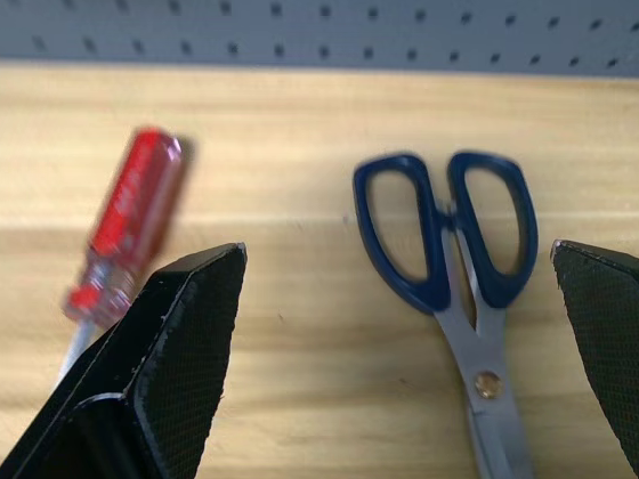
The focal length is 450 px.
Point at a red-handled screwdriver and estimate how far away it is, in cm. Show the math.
Position in the image: (124, 222)
Endpoints: (89, 247), (143, 270)
Size in the image = √((143 - 89)² + (270 - 247)²) = 59 px
Real size ≈ 2.2 cm
Distance from the camera = focal length × real size / size in the image = 450 × 2.2 / 59 = 16.8 cm
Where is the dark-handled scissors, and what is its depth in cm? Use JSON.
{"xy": [487, 359], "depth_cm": 16.4}
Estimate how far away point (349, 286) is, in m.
0.18
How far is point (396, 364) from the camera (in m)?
0.17
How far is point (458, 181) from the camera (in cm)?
20.9
